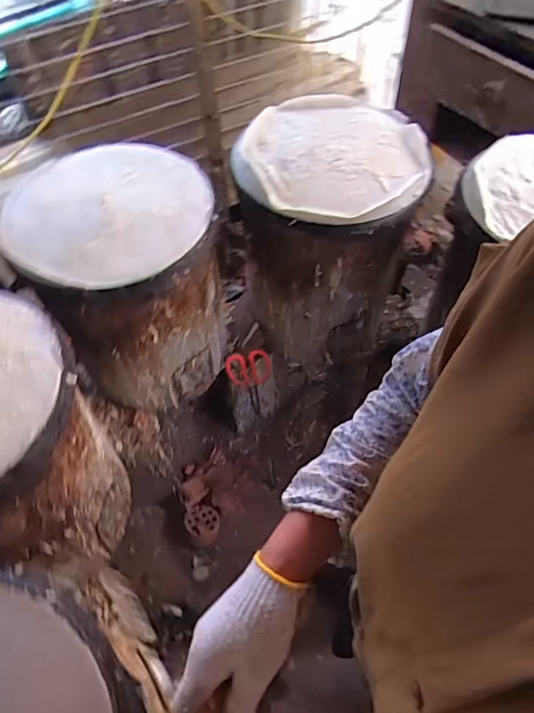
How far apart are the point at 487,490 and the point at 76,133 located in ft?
4.900

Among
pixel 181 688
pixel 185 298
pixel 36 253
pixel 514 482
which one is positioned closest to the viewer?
pixel 514 482

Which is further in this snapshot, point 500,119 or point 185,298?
point 500,119

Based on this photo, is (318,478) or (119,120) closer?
(318,478)

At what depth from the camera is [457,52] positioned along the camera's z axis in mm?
1235

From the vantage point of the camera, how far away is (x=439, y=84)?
1.258 metres

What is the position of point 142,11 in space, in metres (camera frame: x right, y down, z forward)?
(-0.325, -0.900, 1.269)

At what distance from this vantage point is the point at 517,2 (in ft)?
3.681

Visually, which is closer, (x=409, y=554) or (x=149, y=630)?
(x=409, y=554)

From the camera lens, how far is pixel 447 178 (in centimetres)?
164.1

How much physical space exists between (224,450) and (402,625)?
1240mm

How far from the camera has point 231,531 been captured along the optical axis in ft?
4.475

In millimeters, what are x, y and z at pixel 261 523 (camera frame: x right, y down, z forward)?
(-17, 478, 1395)

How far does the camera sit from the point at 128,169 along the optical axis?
36.14 inches

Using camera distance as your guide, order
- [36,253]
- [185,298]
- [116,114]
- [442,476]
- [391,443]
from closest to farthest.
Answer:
[442,476] → [391,443] → [36,253] → [185,298] → [116,114]

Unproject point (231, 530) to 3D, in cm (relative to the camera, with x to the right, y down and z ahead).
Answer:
(-9.9, 48.9, 136.6)

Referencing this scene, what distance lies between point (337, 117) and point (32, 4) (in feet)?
5.490

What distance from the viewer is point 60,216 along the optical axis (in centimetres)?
83.1

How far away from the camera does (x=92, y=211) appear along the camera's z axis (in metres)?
0.837

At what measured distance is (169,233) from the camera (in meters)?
0.823

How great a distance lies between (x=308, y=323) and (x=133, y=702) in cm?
79.6

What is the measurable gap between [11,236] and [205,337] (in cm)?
43.0

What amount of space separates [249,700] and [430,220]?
1.550 m
